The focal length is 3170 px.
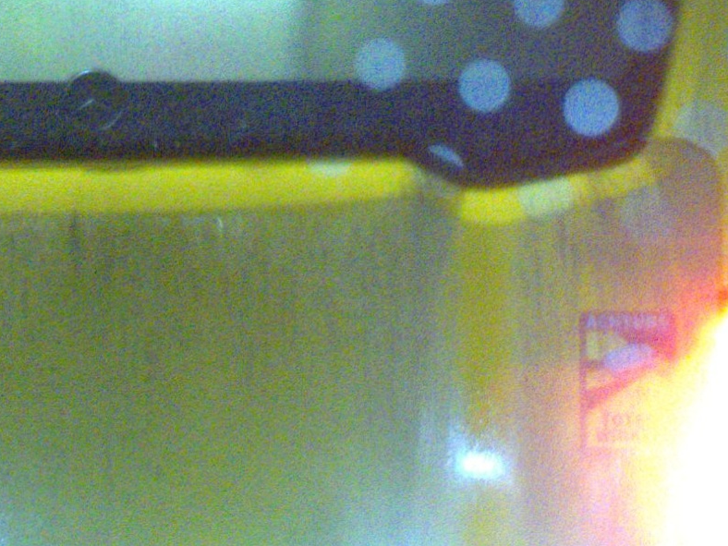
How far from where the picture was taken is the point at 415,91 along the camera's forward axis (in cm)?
537

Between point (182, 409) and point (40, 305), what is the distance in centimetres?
30

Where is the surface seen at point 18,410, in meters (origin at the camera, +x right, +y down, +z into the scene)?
(-0.59, 0.23, 5.35)

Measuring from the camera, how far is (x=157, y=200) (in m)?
5.38

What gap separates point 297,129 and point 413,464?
0.60 metres

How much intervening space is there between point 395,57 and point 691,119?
52 centimetres

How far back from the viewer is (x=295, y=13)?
5.41 metres

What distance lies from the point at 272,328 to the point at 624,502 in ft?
2.20

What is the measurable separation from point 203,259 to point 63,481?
0.45 m

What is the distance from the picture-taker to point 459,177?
5434 millimetres

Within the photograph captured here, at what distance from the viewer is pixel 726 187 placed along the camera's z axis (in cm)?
543

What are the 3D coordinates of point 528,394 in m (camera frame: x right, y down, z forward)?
(0.28, 0.21, 5.38)

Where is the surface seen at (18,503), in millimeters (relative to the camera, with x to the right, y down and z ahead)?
(-586, 389, 5354)

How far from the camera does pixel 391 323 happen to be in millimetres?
5362

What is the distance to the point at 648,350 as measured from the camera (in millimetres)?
5410

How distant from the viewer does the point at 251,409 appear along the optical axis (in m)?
5.39

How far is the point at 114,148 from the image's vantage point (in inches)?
212

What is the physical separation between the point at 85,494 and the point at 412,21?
0.97m
